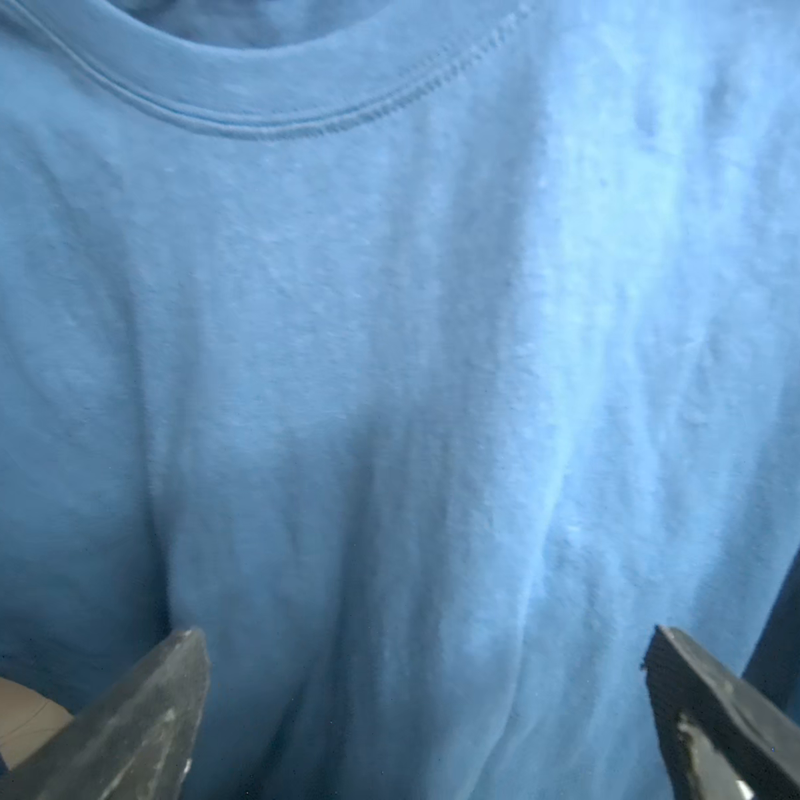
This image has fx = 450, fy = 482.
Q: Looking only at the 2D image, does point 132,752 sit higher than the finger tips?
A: No.
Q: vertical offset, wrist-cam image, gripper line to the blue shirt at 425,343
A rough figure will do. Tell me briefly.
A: Should be 41mm up.
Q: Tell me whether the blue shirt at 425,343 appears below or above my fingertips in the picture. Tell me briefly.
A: The blue shirt at 425,343 appears above the fingertips in the picture.
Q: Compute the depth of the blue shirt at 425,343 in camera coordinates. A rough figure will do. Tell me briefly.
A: Estimated at 136mm.
